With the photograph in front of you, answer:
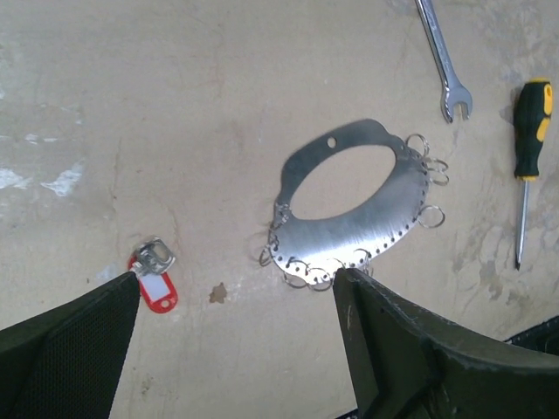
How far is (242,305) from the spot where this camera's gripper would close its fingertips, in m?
0.157

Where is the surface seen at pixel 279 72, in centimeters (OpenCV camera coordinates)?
(-0.1, -10.7, 29.3)

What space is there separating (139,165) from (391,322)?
0.213 m

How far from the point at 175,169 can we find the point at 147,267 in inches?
2.84

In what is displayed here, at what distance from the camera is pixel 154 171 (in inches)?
10.24

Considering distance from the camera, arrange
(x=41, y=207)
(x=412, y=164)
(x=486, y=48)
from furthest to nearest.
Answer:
(x=486, y=48), (x=412, y=164), (x=41, y=207)

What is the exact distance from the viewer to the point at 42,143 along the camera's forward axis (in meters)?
0.231

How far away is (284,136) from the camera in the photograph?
299mm

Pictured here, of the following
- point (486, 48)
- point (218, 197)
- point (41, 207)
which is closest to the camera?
point (41, 207)

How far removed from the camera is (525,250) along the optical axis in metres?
0.430

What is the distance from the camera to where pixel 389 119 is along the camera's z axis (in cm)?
34.0

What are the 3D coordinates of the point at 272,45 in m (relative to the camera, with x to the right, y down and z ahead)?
(-0.006, -0.126, 0.289)

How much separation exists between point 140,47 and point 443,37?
10.86 inches

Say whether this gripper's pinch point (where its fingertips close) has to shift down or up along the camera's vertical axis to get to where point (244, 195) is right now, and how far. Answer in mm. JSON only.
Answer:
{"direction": "up", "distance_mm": 36}

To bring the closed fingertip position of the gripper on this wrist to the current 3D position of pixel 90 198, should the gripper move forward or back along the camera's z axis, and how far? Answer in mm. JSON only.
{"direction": "forward", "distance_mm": 97}

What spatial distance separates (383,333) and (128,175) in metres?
0.211

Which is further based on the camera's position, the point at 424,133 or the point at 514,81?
the point at 514,81

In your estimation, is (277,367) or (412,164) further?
(412,164)

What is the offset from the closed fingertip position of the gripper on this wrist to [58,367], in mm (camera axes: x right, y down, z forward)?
(-33, 9, -69)

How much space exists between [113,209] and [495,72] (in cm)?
38.7

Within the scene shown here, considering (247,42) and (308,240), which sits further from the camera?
(308,240)

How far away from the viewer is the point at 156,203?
0.262m

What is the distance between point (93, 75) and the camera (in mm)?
240

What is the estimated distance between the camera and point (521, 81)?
0.406 m

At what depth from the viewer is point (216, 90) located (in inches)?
10.79

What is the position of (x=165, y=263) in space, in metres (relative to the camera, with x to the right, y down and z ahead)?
(-0.082, 0.038, 0.264)

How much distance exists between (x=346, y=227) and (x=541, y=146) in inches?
9.23
